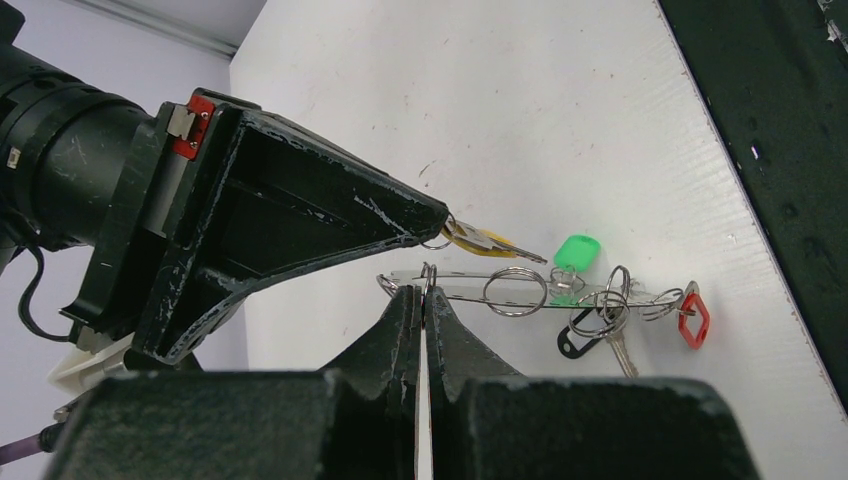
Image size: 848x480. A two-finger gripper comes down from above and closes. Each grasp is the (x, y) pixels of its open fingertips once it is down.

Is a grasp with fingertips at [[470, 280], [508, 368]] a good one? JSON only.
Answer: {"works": false, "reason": "slips"}

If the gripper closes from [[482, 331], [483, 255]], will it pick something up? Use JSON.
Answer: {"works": false, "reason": "off_balance"}

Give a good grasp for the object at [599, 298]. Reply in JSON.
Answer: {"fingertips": [[525, 256], [554, 320]]}

